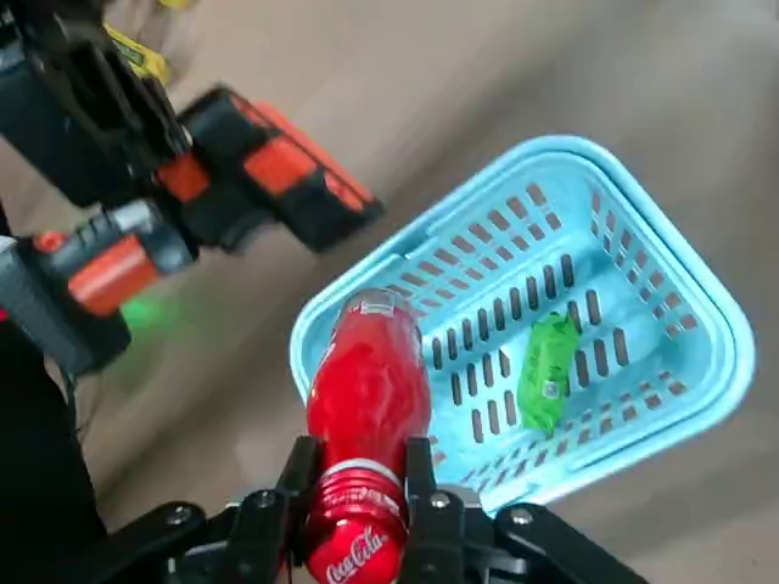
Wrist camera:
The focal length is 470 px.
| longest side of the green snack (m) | 0.12 |
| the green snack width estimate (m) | 0.04 |
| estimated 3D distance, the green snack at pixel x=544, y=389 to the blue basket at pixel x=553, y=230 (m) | 0.16 |
